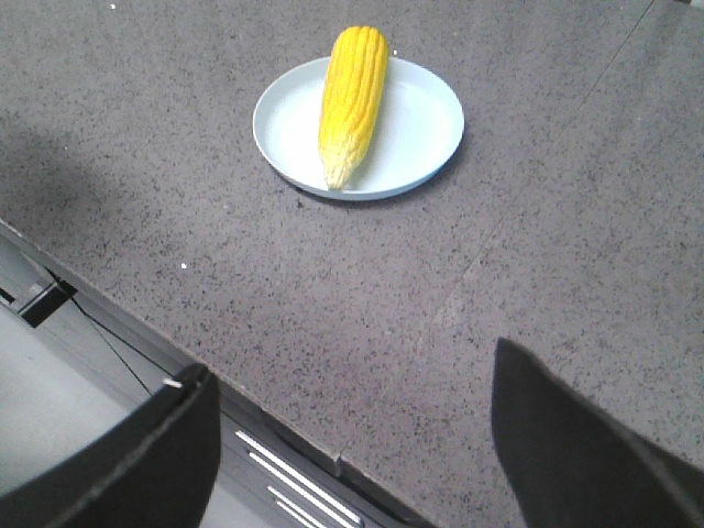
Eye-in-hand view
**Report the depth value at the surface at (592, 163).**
463 millimeters

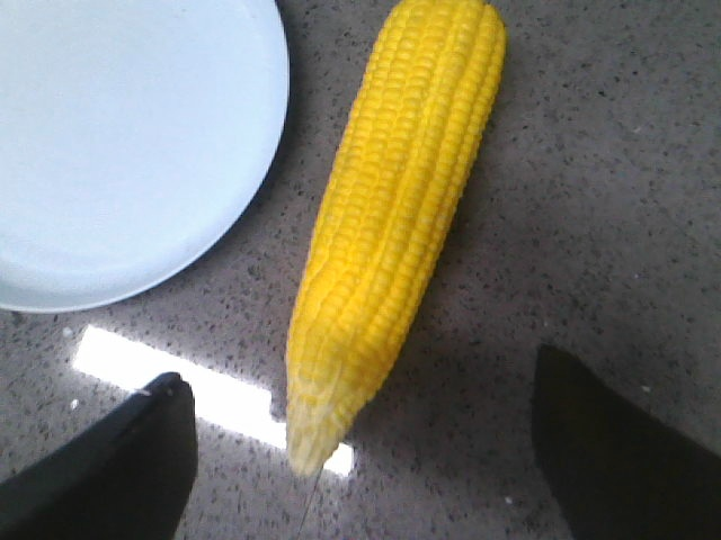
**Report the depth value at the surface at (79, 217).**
239 millimeters

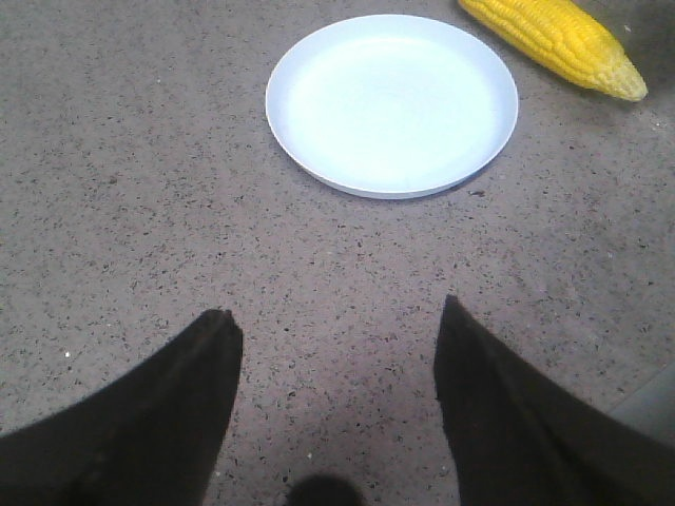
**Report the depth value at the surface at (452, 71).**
413 millimeters

